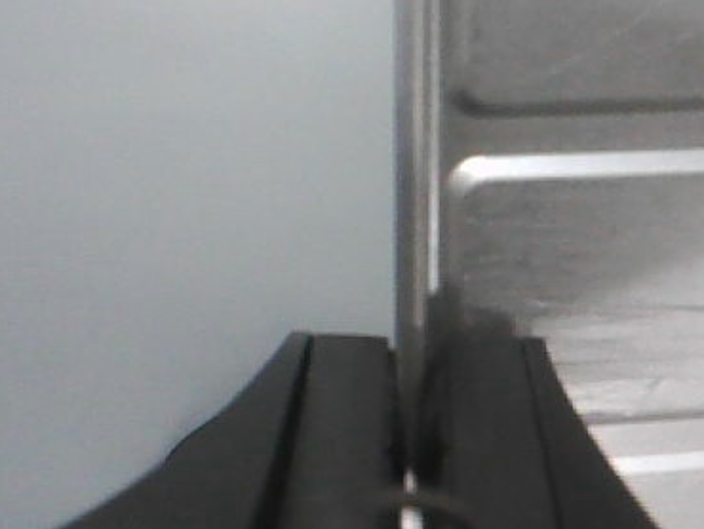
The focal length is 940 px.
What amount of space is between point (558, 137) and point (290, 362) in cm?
4.9

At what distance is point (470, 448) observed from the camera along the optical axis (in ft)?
0.29

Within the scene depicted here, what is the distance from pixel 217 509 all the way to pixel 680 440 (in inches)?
3.73

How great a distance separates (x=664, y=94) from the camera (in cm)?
12.5

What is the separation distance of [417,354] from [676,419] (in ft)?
0.18

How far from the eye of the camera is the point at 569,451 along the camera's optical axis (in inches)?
3.58

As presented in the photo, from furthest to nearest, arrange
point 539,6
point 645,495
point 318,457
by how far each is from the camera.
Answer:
point 645,495, point 539,6, point 318,457

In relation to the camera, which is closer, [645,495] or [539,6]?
[539,6]

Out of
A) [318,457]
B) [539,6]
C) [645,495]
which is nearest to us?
[318,457]

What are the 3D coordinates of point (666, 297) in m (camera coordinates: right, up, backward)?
(0.047, -0.005, -0.138)

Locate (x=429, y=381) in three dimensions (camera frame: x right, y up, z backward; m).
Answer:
(0.009, -0.014, -0.112)

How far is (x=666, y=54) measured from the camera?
12.2 cm

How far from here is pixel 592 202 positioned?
130 millimetres

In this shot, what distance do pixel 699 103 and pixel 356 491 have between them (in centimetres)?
7.7

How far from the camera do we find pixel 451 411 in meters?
0.10

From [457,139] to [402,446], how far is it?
0.04m

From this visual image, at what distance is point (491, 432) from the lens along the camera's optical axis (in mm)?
92

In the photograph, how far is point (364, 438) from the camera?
3.63 inches

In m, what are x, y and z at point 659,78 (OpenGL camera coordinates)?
(0.042, 0.025, -0.124)

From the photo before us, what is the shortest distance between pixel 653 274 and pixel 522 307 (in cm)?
2.0

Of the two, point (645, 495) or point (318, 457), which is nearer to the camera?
point (318, 457)

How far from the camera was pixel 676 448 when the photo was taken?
150mm
